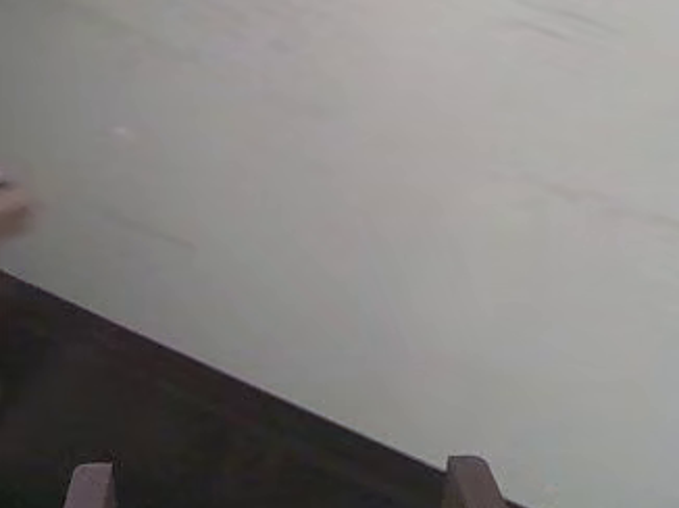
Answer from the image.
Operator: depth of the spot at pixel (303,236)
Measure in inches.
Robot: 32.6 inches
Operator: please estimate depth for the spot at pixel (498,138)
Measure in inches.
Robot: 30.1 inches
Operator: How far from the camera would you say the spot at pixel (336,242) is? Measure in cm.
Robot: 82.3 centimetres
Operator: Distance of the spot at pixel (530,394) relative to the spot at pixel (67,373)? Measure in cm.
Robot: 49.1 centimetres
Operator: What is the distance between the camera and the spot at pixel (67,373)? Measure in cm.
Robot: 48.1 centimetres
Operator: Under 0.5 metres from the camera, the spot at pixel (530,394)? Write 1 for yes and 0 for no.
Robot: 0
